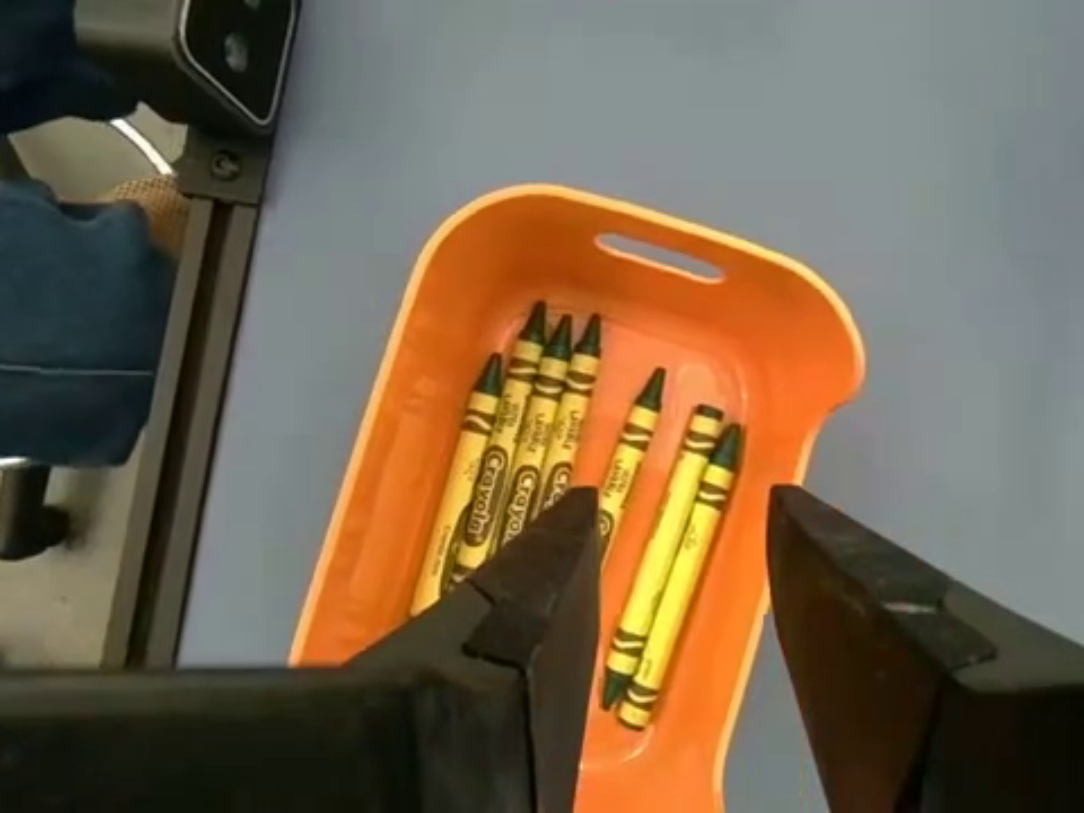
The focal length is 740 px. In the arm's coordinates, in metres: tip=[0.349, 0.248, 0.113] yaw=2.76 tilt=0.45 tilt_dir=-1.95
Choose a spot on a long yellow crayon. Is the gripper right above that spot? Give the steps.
Long yellow crayon: pixel (581, 380)
Going straight down, the gripper lands at: (652, 502)
Offset right in the image ≈ -0.022 m
Offset up in the image ≈ 0.035 m
Image right, in the arm's axes = (cos(yaw), sin(yaw)) = (cos(2.76), sin(2.76)) = (-0.928, 0.372)
Image up, in the arm's axes = (-sin(yaw), cos(yaw)) = (-0.372, -0.928)
Move = offset right · image right + offset up · image up = -0.022 · (-0.928, 0.372) + 0.035 · (-0.372, -0.928) = (0.007, -0.041) m
Goal = tip + move = (0.349, 0.248) + (0.007, -0.041) = (0.356, 0.207) m
Distance to move = √(0.007² + (-0.041)²) = 0.042 m
Lined up (within 0.02 m)? 0.042 ≥ 0.02, so no
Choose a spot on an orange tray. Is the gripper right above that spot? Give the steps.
Orange tray: pixel (750, 335)
Going straight down, the gripper lands at: (652, 502)
Offset right in the image ≈ 0.026 m
Offset up in the image ≈ 0.047 m
Image right, in the arm's axes = (cos(yaw), sin(yaw)) = (cos(2.76), sin(2.76)) = (-0.928, 0.372)
Image up, in the arm's axes = (-sin(yaw), cos(yaw)) = (-0.372, -0.928)
Move = offset right · image right + offset up · image up = 0.026 · (-0.928, 0.372) + 0.047 · (-0.372, -0.928) = (-0.042, -0.034) m
Goal = tip + move = (0.349, 0.248) + (-0.042, -0.034) = (0.307, 0.214) m
Distance to move = √((-0.042)² + (-0.034)²) = 0.054 m
Lined up (within 0.02 m)? 0.054 ≥ 0.02, so no
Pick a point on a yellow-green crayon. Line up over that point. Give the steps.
Yellow-green crayon: pixel (642, 696)
Going straight down, the gripper lands at: (652, 502)
Offset right in the image ≈ -0.003 m
Offset up in the image ≈ -0.055 m
Image right, in the arm's axes = (cos(yaw), sin(yaw)) = (cos(2.76), sin(2.76)) = (-0.928, 0.372)
Image up, in the arm's axes = (-sin(yaw), cos(yaw)) = (-0.372, -0.928)
Move = offset right · image right + offset up · image up = -0.003 · (-0.928, 0.372) + (-0.055) · (-0.372, -0.928) = (0.023, 0.050) m
Goal = tip + move = (0.349, 0.248) + (0.023, 0.050) = (0.372, 0.298) m
Distance to move = √(0.023² + 0.050²) = 0.055 m
Lined up to begin with (within 0.02 m)? 0.055 ≥ 0.02, so no
